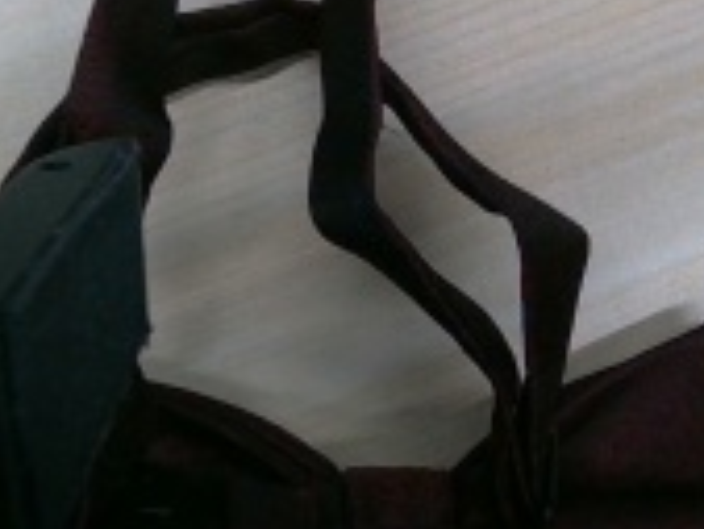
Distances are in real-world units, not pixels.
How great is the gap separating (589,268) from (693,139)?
27 millimetres

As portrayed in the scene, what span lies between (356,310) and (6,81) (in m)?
0.066

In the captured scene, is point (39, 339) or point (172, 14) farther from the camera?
point (172, 14)

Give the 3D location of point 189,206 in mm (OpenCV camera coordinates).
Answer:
(-26, -9, 144)

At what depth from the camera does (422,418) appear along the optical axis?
147 millimetres

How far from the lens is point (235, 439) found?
0.137 metres

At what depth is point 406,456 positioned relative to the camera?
0.148 m

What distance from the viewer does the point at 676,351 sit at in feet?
0.457

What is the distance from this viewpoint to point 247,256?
145mm

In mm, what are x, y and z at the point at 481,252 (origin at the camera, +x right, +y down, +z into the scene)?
(21, -2, 146)

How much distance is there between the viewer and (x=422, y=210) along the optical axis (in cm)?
14.5

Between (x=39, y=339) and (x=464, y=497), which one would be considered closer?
(x=39, y=339)

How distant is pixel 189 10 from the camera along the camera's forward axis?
5.57 inches

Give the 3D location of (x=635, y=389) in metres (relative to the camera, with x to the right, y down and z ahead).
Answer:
(0.043, 0.019, 0.138)

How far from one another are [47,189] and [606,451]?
9.0cm

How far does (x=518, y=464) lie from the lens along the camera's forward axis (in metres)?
0.130

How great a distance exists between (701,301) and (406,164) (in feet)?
0.175

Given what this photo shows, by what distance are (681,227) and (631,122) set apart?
0.019 m

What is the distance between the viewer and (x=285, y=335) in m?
0.146

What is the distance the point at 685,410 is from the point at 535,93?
0.178 feet

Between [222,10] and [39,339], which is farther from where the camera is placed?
[222,10]
